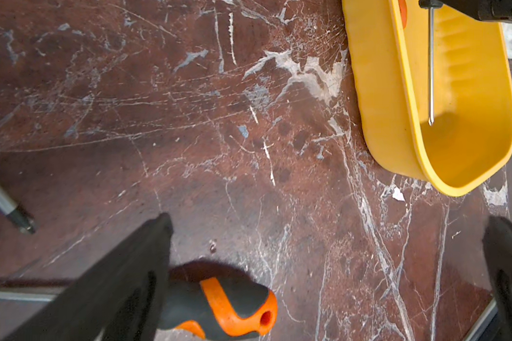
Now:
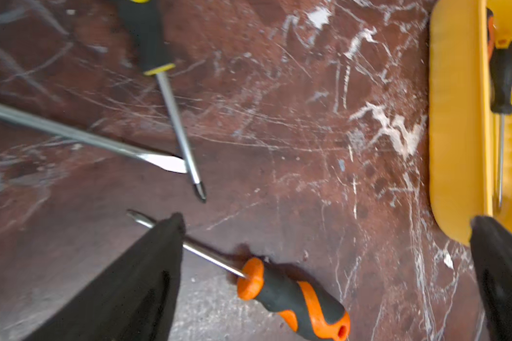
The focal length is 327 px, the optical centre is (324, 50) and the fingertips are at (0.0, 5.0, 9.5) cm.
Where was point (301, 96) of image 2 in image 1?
[166, 63]
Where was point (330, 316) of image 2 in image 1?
[246, 308]
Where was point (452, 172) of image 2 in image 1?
[379, 105]
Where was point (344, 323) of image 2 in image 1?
[269, 307]
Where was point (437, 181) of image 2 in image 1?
[367, 118]
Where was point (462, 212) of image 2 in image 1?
[398, 144]
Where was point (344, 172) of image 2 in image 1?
[249, 138]
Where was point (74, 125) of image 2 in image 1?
out of view
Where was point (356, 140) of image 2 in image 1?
[258, 97]
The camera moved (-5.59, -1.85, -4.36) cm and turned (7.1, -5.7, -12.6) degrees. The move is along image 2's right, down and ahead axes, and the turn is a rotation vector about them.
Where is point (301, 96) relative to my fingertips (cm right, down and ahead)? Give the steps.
In image 1: (166, 63)
Lens distortion: small
Corrected for the turn = (166, 63) rotated by (-7.1, 5.7, 12.6) degrees = (200, 72)
Disparity in x = 200 - 301 = -101 px
Pixels from centre = 200 - 324 = -124 px
Depth = (focal length * move right - pixels from centre * move ahead) / disparity = (327 * (-5.59) - (-124) * (-4.36)) / (-101) = (-1827.93 - 540.64) / (-101) = -2368.57 / (-101) = 23.5 cm
Right of the camera ~ -1.6 cm
Down from the camera ~ 3.1 cm
From the fingertips = (right, down, depth) - fingertips = (-1.6, 3.1, 23.5) - (0.0, 5.0, 9.5) = (-1.6, -1.9, 14.0) cm
Between the fingers? no
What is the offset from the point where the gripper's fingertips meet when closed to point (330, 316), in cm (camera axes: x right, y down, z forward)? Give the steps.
In image 1: (246, 308)
Lens distortion: small
Corrected for the turn = (246, 308) rotated by (-7.1, 5.7, 12.6) degrees = (210, 349)
Disparity in x = 210 - 330 = -120 px
Pixels from centre = 210 - 324 = -114 px
Depth = (focal length * move right - pixels from centre * move ahead) / disparity = (327 * (-5.59) - (-114) * (-4.36)) / (-120) = (-1827.93 - 497.04) / (-120) = -2324.97 / (-120) = 19.4 cm
Right of the camera ~ 0.4 cm
Down from the camera ~ 14.9 cm
From the fingertips = (right, down, depth) - fingertips = (0.4, 14.9, 19.4) - (0.0, 5.0, 9.5) = (0.4, 9.9, 9.9) cm
Between the fingers? no
